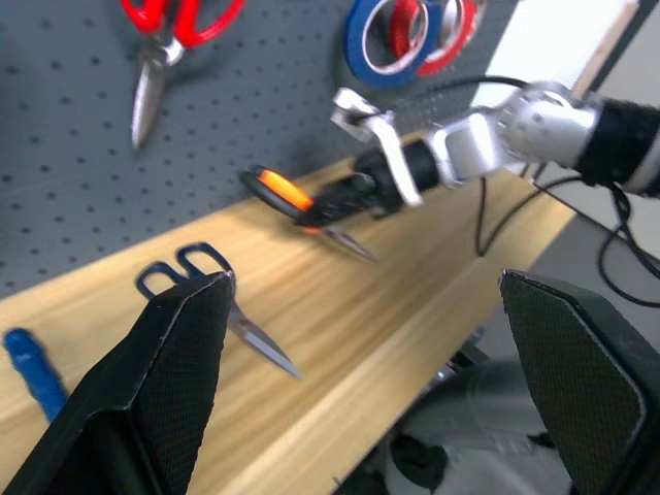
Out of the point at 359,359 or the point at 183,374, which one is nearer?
the point at 183,374

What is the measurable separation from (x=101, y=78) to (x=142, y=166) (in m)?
0.086

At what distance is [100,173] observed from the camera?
1.081 feet

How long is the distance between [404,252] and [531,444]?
0.244 metres

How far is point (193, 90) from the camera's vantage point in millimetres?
340

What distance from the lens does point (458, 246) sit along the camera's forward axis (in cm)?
52.1

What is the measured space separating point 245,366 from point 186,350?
0.289 m

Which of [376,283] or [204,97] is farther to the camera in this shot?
[376,283]

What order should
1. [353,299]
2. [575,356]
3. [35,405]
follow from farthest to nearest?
1. [353,299]
2. [35,405]
3. [575,356]

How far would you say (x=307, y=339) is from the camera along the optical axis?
0.382m

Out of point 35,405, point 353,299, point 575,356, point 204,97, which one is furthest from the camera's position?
point 353,299

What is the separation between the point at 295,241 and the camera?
0.463 m

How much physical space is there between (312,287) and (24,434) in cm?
25.9

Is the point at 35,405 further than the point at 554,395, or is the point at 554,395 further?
the point at 35,405

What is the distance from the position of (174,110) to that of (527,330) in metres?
0.333

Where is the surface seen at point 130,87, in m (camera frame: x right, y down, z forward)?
(-0.146, -0.123, 0.300)

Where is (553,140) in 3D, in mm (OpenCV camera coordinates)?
(174, -85, 308)

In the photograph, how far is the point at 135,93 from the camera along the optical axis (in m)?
0.305

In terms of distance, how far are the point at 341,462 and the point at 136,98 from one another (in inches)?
12.36

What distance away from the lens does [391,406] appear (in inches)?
13.85

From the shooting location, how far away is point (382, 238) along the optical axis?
19.67 inches

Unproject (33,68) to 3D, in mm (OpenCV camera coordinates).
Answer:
(-183, -115, 251)

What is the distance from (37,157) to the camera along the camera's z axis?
0.939ft
